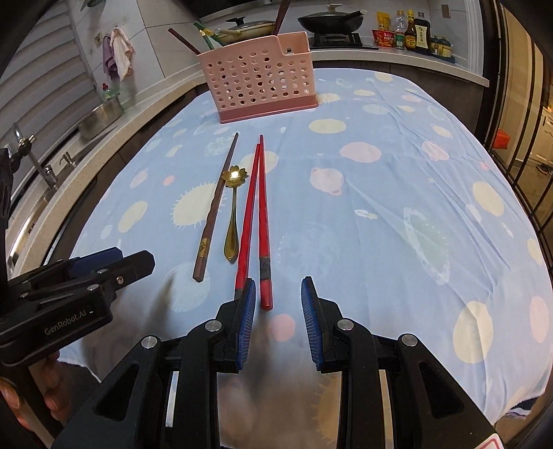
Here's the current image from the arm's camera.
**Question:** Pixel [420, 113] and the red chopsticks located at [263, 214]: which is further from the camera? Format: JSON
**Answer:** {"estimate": "pixel [420, 113]"}

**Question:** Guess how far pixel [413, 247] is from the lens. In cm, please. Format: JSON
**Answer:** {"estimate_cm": 14.2}

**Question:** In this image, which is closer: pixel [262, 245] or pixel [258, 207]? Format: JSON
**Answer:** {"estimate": "pixel [262, 245]"}

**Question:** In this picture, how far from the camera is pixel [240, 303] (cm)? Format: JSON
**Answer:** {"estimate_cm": 9.5}

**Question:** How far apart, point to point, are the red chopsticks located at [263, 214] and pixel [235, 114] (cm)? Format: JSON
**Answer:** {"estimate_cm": 25.5}

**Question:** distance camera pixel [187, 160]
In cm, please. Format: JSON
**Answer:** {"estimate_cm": 28.8}

